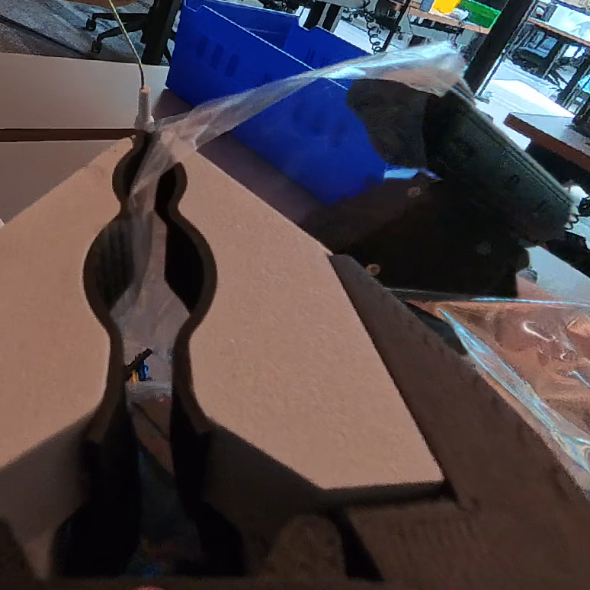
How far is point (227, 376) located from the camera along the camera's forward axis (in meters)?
0.078

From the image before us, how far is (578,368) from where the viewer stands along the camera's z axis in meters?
0.213

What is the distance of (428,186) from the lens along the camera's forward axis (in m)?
0.287

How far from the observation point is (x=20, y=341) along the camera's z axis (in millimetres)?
76

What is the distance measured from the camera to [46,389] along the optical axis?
0.071m

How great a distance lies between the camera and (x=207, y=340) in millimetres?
82

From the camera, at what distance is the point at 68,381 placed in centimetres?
7.3

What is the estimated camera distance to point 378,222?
285 millimetres
